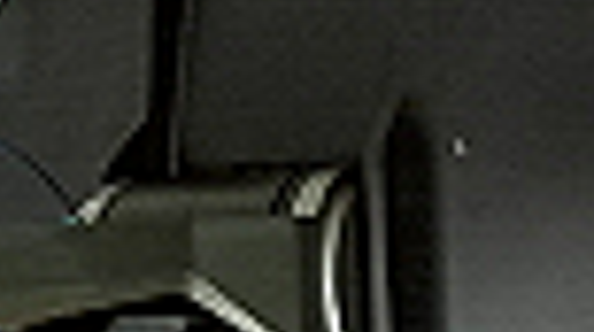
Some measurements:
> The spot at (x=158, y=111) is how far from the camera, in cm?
Maybe 54 cm.
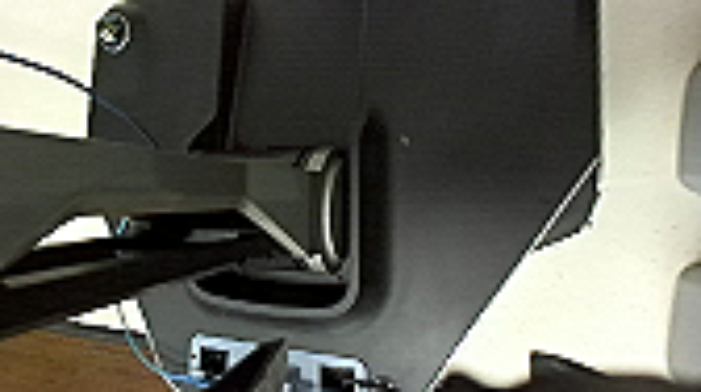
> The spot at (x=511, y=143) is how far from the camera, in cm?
Maybe 36 cm.
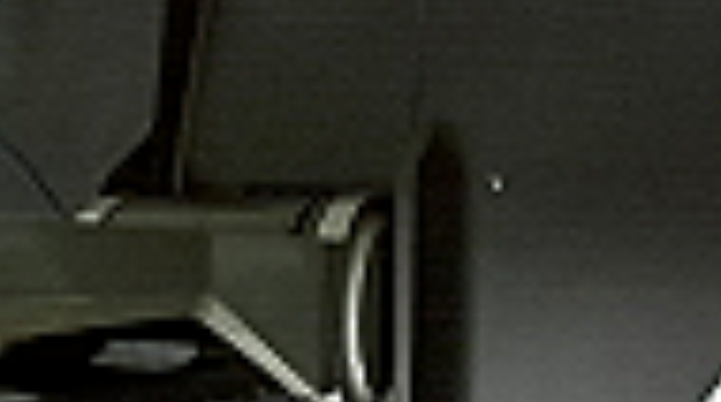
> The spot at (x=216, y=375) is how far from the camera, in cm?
Maybe 27 cm.
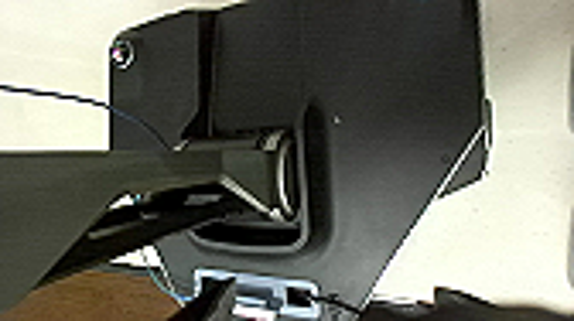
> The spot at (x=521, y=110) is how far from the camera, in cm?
Maybe 58 cm.
